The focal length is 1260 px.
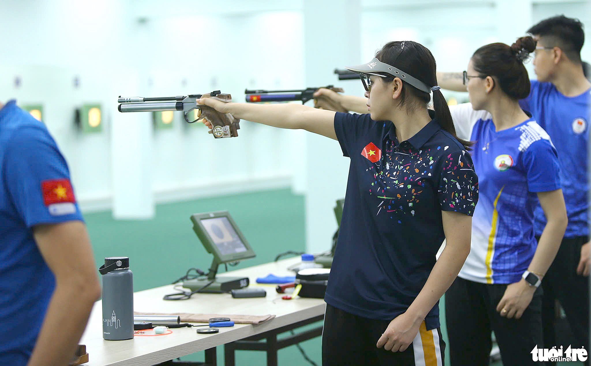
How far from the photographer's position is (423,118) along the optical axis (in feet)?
11.3

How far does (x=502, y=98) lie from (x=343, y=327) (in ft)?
4.30

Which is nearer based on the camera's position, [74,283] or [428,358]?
[74,283]

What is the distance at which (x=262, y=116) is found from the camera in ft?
13.2

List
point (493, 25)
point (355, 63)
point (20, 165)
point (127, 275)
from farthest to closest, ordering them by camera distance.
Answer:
point (493, 25) → point (355, 63) → point (127, 275) → point (20, 165)

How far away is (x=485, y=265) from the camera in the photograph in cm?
432

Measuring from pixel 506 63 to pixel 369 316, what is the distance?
1.39 meters

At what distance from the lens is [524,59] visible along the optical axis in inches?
180

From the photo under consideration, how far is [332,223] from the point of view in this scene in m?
10.5

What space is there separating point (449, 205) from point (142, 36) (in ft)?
58.4

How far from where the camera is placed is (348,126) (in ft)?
11.9

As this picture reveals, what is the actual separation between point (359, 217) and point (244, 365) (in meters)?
4.09

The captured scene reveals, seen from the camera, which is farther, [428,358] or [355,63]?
[355,63]

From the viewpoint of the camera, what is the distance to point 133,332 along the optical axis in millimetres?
3994

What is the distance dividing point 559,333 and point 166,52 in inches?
605

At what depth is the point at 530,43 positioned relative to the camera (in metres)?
4.57

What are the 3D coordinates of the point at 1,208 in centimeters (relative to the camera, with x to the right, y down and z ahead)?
(-52, 5, 224)

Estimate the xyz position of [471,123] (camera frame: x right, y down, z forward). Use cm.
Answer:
(67, -23, 479)

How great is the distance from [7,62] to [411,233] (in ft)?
47.2

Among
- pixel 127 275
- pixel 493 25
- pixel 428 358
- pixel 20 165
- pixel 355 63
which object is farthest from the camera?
pixel 493 25

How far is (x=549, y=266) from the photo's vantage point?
189 inches

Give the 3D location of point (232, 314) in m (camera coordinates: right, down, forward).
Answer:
(-0.22, 0.47, 4.51)

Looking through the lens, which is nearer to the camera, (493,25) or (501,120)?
(501,120)
